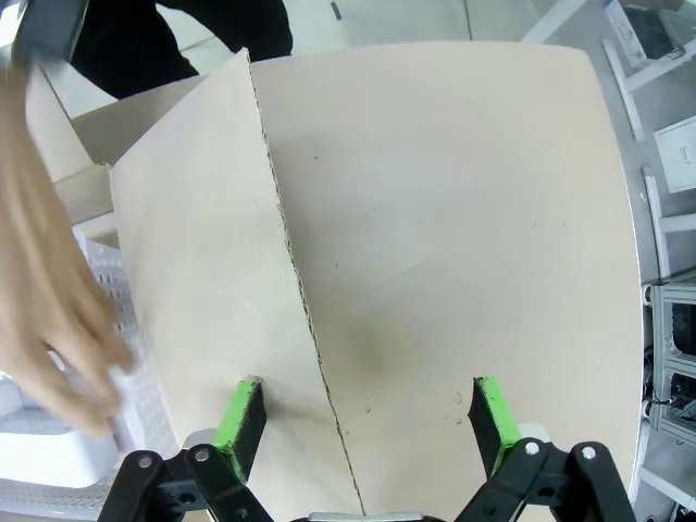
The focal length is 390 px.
(1) Which is the closer of the two, point (x=458, y=425) or point (x=650, y=157)?
Solution: Point (x=458, y=425)
(2) Estimate depth: point (x=484, y=162). I need it in meters. A rough figure will do.
Solution: 0.31 metres
(3) Which has the larger depth value, point (x=302, y=23) or point (x=208, y=313)?
Solution: Point (x=302, y=23)
(4) I'd like to know the distance between point (x=356, y=63) and point (x=484, y=162). I need it in meters. A rough figure will do.
Solution: 0.14 metres
